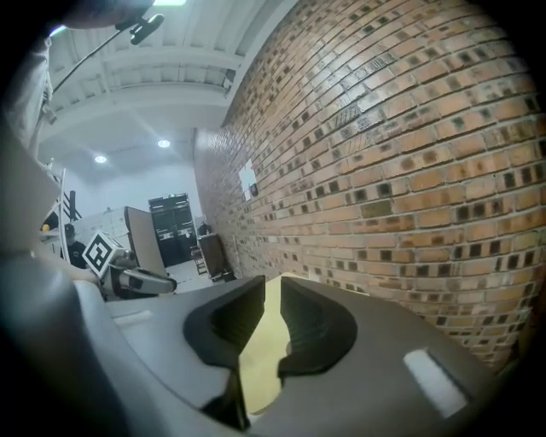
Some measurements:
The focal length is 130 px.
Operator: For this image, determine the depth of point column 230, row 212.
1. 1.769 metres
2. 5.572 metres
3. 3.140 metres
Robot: 1
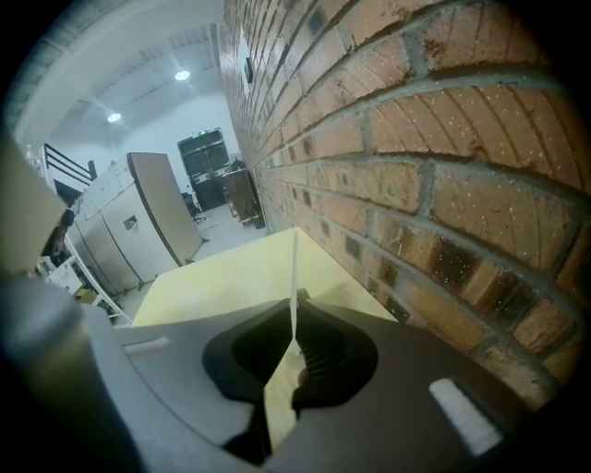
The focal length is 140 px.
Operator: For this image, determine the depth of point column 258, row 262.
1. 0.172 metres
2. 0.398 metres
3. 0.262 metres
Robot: 2
